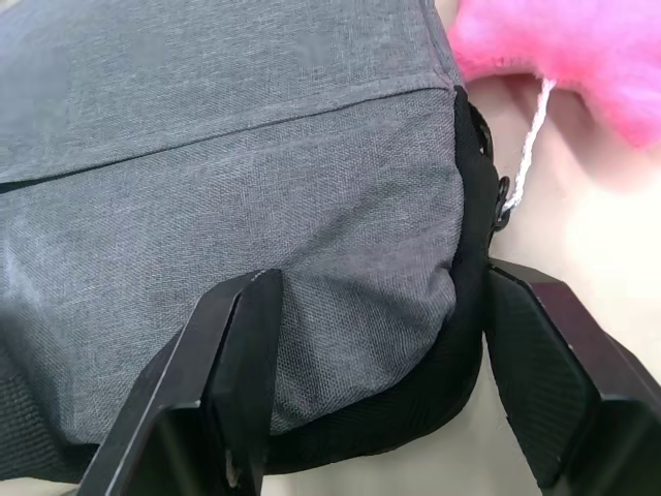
> In terms of distance to the camera, which is greater: pixel [433, 174] or pixel [161, 363]?
pixel [433, 174]
> Pixel [211, 91] and pixel [534, 444]: which of them is farther from the lens?
pixel [211, 91]
> Any idea how far pixel [385, 270] is from pixel [403, 239] in centimeters? Digits only.
0.9
> distance camera pixel [385, 270]
Answer in centimeters. Digits only.
9.5
> Checking: how far is pixel [284, 245] from my camera right now in centimeters? Digits only.
10.4
